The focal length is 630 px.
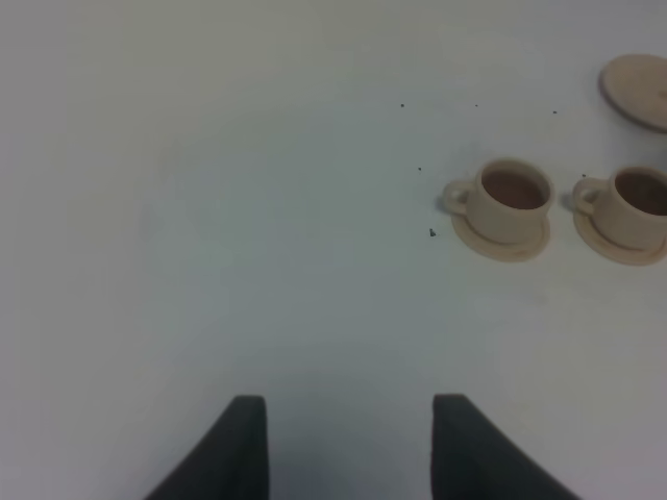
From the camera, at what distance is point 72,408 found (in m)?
0.36

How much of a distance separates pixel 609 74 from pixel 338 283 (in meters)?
0.36

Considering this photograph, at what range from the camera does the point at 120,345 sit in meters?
0.39

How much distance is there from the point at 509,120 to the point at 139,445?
0.41 meters

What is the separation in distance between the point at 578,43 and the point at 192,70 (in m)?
0.39

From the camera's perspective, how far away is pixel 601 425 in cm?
38.1

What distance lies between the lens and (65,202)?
46.4 centimetres

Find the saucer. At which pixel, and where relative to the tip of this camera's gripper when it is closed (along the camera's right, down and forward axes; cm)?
[502,251], offset (11.6, -3.2, 33.7)

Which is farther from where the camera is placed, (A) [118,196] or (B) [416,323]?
(A) [118,196]

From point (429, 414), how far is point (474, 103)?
0.31 meters

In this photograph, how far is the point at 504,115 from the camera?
1.868 feet

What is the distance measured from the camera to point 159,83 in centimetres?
55.8

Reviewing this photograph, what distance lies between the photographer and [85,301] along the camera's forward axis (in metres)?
0.41

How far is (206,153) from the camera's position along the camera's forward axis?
1.667ft

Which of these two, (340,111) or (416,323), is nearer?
(416,323)

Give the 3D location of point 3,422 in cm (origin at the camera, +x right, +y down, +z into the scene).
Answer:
(-18.8, 9.4, 35.8)

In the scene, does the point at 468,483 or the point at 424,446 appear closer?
the point at 468,483

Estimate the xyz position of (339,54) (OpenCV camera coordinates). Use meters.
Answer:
(0.000, -0.190, 0.606)
